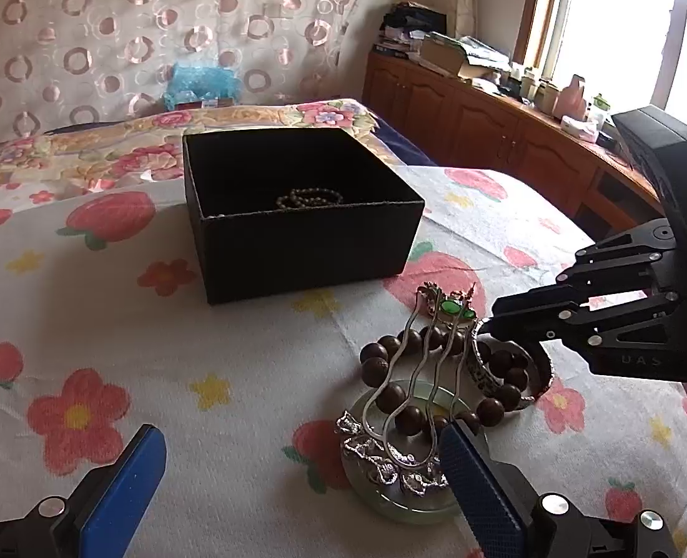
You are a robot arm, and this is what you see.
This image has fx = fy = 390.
Judging by depth only, is pixel (118, 291) nearer to the viewer than pixel (222, 556)?
=> nope
Estimate, in the real 3D scene, the distance from pixel (90, 137) to pixel (118, 291).
=> 118.8 cm
At what distance from the camera does pixel (52, 447) appear?
=> 12.1 cm
Pixel (204, 93) is how far from pixel (222, 556)?
=> 200.9 cm
What distance is there between pixel (52, 447) and pixel (347, 168)?
=> 27.1 cm
How much distance separates the camera from pixel (90, 137)?
=> 102.0 cm
Which is at less depth: pixel (204, 93) or pixel (39, 433)?
=> pixel (39, 433)
Need depth of pixel (347, 168) from the camera.
=> 29.6 cm
